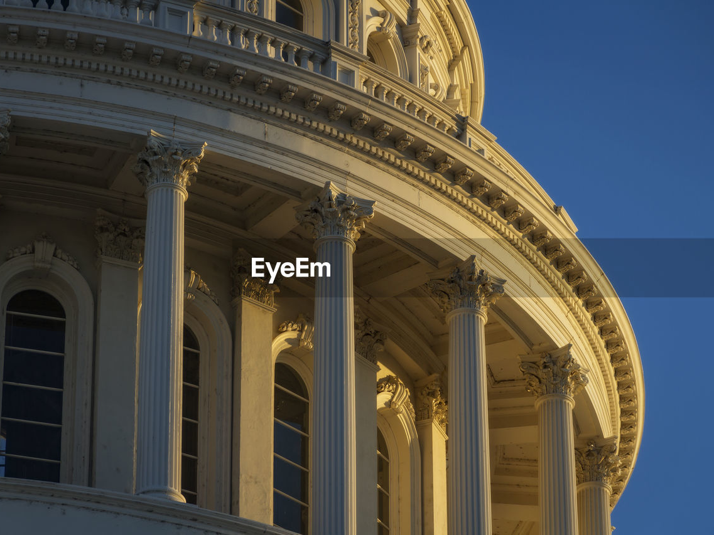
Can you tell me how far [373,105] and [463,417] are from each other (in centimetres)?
674

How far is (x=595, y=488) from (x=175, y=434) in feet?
55.3

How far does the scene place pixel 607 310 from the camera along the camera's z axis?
1690 inches

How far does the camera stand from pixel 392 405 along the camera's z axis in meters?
43.1

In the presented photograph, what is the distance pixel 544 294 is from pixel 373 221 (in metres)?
5.78

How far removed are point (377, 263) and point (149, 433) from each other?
977 centimetres

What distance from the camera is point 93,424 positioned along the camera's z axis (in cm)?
3558

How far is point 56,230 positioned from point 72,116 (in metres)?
4.40

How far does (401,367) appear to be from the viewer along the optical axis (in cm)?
4347

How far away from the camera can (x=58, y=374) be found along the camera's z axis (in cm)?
3639

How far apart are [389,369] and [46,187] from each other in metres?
10.5

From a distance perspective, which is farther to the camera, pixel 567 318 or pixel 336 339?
pixel 567 318

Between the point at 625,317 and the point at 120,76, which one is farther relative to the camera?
the point at 625,317

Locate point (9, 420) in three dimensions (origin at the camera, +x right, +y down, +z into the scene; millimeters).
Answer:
(-6942, 3063, 35578)

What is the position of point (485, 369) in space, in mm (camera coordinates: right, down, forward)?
(2714, 2155, 37725)

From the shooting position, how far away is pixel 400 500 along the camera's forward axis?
42971 millimetres

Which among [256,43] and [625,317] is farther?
[625,317]

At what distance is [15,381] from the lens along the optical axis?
36172 mm

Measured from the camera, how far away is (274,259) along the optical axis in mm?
39152

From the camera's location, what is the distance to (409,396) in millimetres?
43659

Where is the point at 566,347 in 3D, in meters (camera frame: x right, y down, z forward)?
(4.79, 1.83, 40.79)
